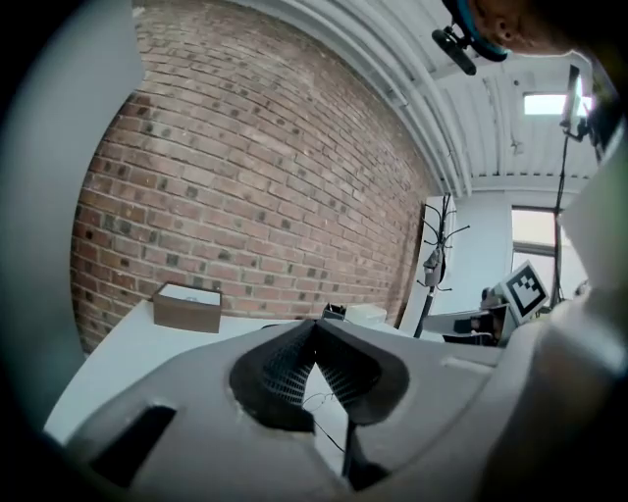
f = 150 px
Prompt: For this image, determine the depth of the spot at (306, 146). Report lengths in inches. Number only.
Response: 23.7

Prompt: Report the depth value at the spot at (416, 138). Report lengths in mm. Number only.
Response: 1248

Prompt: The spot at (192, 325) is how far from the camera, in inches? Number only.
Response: 13.0

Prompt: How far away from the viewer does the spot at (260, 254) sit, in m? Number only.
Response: 0.551

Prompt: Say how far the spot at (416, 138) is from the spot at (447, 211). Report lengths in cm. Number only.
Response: 91.1

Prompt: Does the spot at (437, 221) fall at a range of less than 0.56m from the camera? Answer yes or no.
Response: no

